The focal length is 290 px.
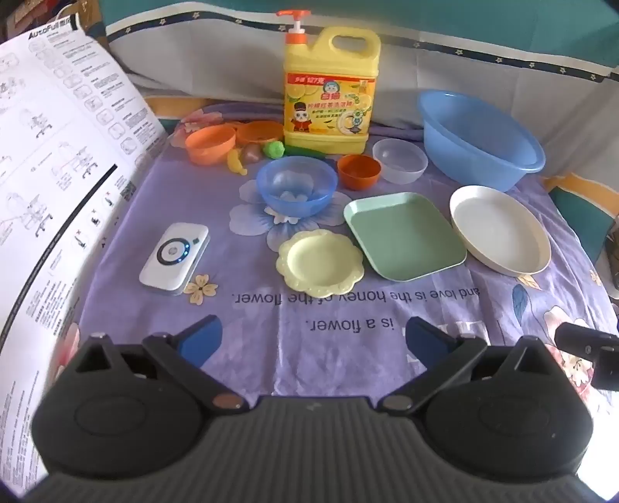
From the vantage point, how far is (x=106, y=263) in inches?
12.39

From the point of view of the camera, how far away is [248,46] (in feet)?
1.481

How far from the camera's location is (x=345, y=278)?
0.312 m

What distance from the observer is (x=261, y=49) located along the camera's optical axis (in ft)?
1.498

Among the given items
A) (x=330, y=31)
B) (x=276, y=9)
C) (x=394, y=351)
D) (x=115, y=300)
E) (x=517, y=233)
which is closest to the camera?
(x=394, y=351)

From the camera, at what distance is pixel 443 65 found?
18.47 inches

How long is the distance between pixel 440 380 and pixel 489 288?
30.0cm

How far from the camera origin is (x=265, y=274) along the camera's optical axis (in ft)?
1.047

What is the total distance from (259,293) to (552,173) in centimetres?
75.7

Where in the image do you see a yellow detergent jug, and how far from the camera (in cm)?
(329,93), 40.5 cm

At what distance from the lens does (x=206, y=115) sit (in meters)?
0.541

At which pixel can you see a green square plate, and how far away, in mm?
(404, 236), 365 mm

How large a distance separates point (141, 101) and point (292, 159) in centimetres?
44.4

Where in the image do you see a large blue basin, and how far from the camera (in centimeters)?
(480, 136), 53.7 centimeters

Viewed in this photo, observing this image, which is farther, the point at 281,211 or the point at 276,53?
the point at 276,53

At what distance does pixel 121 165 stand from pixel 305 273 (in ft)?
1.355

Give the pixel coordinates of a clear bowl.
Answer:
(400, 161)

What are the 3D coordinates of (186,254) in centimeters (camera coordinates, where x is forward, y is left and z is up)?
(31.1, 14.5, -0.6)

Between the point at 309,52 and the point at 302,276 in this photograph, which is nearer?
the point at 302,276

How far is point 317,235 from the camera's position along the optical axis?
0.353 meters

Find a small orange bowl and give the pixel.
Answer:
(359,171)

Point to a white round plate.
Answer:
[501,230]

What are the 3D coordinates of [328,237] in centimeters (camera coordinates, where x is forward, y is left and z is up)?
(35.3, -2.0, 1.4)
